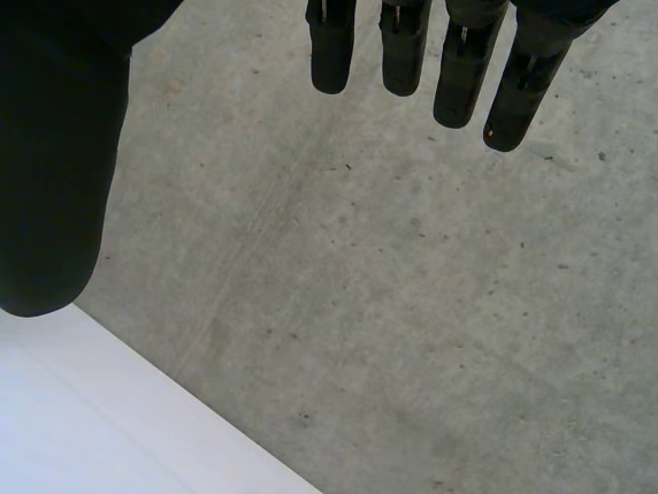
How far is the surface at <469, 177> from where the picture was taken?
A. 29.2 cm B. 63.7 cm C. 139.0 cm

B. 63.7 cm

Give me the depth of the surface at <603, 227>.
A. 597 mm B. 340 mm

A. 597 mm

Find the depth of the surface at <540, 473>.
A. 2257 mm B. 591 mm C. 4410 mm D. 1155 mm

B. 591 mm

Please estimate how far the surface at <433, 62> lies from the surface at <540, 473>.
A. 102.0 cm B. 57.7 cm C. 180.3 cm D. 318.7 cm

B. 57.7 cm

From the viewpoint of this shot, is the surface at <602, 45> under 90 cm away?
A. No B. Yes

B. Yes

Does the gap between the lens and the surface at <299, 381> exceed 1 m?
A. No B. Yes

A. No

